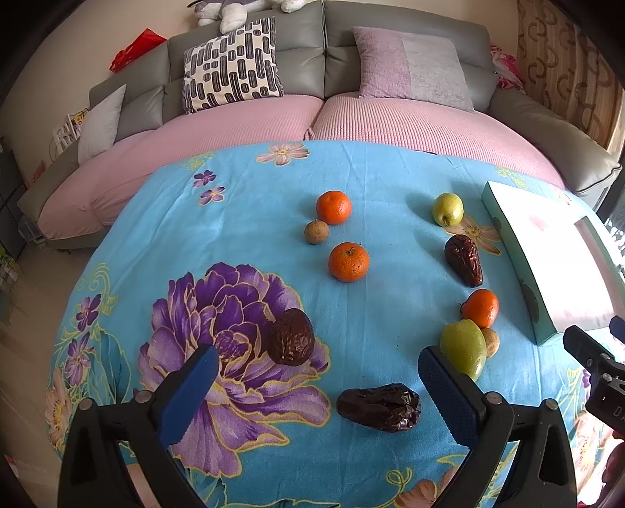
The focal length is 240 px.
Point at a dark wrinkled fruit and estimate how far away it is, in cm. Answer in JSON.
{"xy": [389, 408], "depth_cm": 12.5}
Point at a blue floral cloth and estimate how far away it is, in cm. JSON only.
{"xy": [207, 254], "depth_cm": 24.2}
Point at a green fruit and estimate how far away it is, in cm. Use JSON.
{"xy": [463, 344], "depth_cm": 14.6}
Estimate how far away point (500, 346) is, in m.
0.164
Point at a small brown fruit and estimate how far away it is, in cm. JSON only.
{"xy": [315, 231], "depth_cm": 23.4}
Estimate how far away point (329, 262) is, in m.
0.211
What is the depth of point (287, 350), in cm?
15.6
